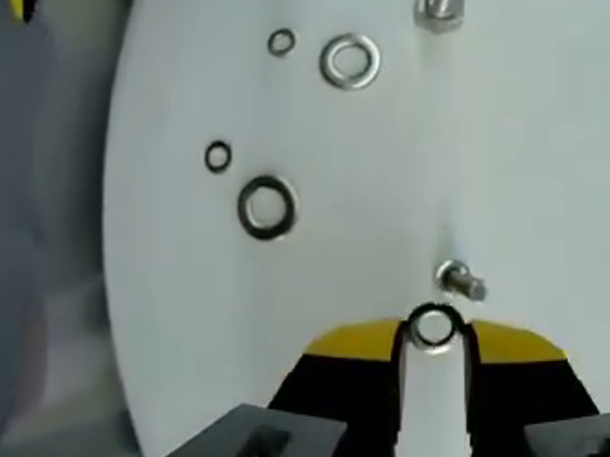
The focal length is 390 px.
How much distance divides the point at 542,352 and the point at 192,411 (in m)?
0.22

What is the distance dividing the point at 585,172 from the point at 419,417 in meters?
0.18

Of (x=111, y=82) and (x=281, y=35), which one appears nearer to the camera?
(x=281, y=35)

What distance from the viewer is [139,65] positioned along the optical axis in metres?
0.24

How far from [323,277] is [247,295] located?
0.150 ft

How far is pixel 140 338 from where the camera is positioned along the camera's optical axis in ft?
0.78

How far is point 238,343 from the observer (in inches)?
8.81

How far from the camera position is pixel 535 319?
19.2 centimetres

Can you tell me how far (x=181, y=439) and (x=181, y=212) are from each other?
0.501 ft

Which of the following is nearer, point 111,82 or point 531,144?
point 531,144

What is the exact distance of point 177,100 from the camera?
235 mm

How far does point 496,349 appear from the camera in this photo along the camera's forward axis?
87 mm

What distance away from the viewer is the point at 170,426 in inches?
9.21

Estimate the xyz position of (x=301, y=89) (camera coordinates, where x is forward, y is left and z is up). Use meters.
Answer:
(0.219, 0.004, 0.080)

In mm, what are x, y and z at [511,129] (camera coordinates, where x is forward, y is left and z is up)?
(196, -117, 55)

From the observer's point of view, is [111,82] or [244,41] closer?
[244,41]

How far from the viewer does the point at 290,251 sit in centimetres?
21.8

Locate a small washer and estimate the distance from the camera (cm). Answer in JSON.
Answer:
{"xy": [435, 327], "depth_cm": 13.2}
